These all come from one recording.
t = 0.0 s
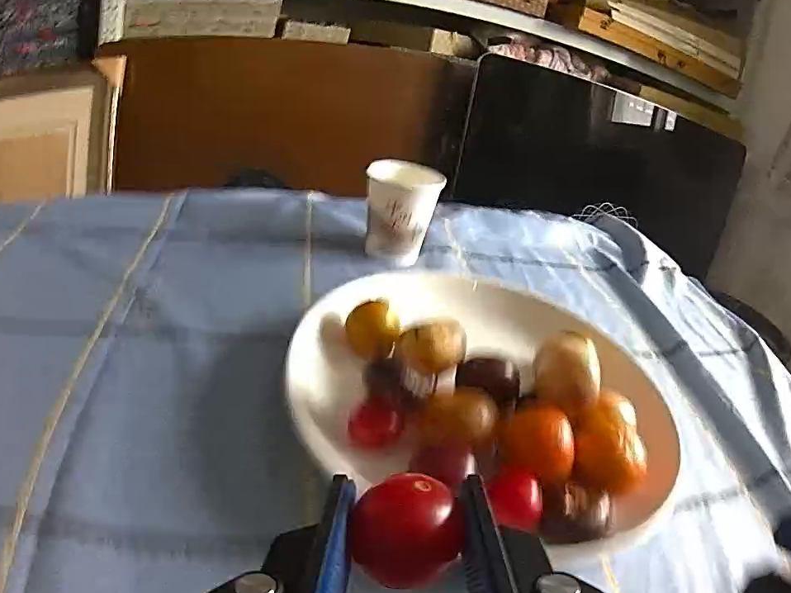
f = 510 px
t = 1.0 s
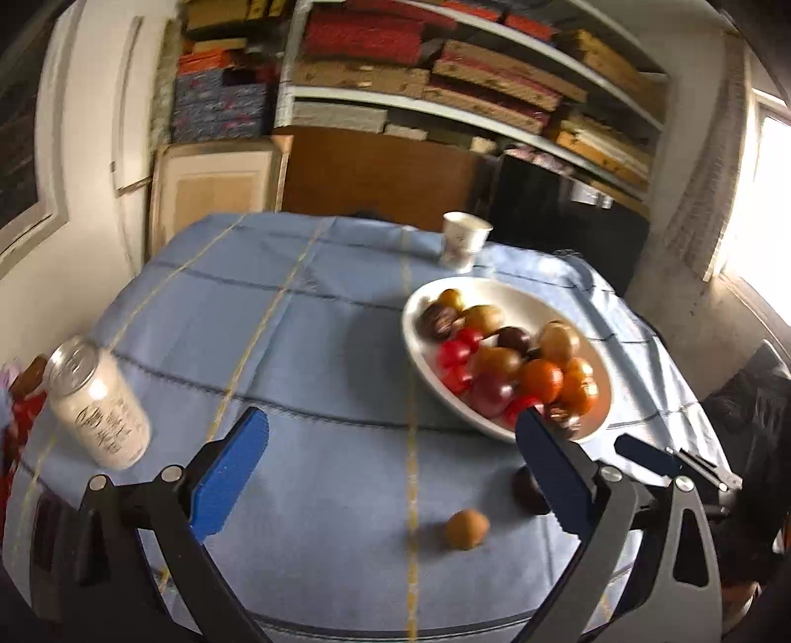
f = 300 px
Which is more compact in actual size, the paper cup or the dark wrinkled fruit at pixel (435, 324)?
dark wrinkled fruit

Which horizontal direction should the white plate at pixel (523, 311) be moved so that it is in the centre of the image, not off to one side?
left

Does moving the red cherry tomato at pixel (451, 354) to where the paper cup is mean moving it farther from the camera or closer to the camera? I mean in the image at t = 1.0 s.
farther

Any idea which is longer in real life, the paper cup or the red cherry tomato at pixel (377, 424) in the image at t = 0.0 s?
paper cup

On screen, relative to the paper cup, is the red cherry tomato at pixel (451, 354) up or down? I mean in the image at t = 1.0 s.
down

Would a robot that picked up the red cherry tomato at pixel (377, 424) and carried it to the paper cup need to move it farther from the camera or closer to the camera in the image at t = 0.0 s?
farther

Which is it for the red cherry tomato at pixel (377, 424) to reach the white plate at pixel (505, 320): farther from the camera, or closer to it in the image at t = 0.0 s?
farther

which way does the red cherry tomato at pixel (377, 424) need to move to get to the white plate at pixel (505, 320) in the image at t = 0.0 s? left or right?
right

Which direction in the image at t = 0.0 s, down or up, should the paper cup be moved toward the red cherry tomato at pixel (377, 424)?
down

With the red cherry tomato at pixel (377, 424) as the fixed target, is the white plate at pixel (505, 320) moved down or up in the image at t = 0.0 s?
down

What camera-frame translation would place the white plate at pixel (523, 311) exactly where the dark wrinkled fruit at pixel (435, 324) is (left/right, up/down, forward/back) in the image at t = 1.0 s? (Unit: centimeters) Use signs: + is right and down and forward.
-13.9, +1.9, -8.6

